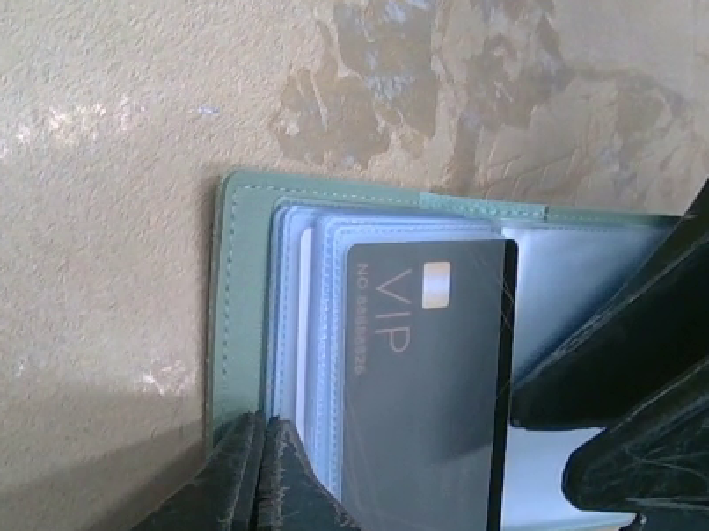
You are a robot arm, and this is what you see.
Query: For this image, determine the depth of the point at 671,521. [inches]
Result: 12.1 inches
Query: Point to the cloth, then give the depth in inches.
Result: I don't see any cloth in this image.
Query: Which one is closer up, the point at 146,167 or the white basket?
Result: I can't tell, because I don't see any white basket.
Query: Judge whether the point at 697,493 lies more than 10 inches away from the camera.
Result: no
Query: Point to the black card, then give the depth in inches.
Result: 423,394, 6.6 inches
